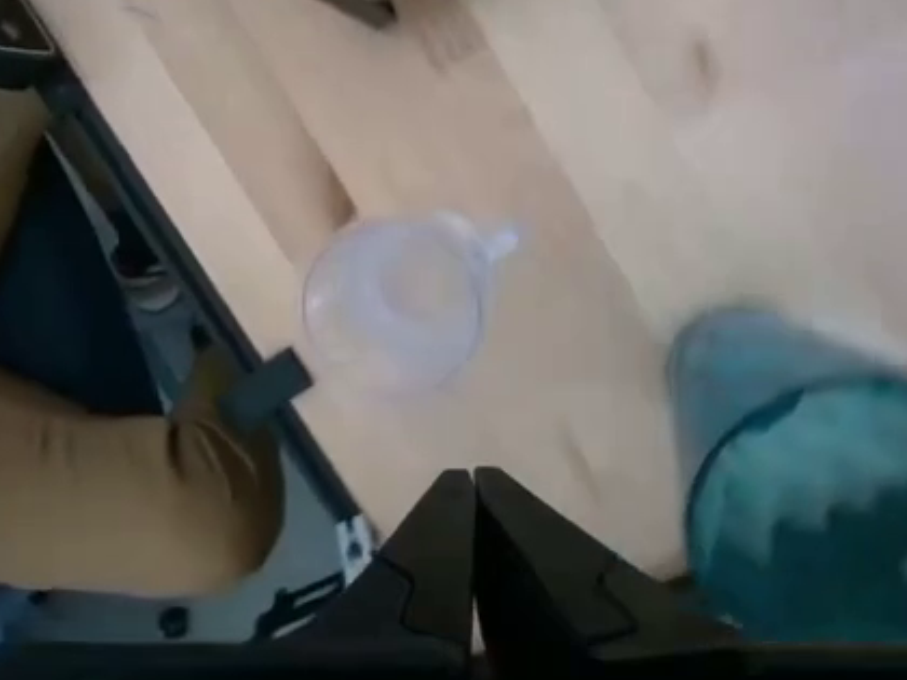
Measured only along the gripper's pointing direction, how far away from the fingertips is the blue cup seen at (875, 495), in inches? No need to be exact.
3 inches

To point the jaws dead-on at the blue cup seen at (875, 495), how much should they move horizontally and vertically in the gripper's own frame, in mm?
120 millimetres to the right and 41 millimetres down

